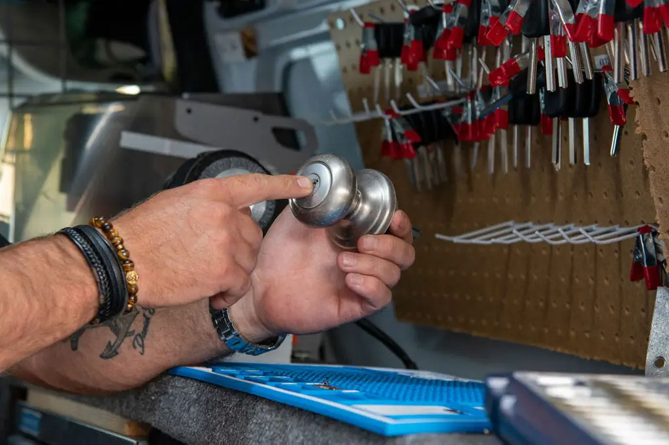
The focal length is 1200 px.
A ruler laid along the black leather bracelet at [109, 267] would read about 65 millimeters.
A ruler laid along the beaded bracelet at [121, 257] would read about 68 millimeters.
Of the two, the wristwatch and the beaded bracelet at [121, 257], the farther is the wristwatch.
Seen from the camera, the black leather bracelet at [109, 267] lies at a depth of 873 millimeters.
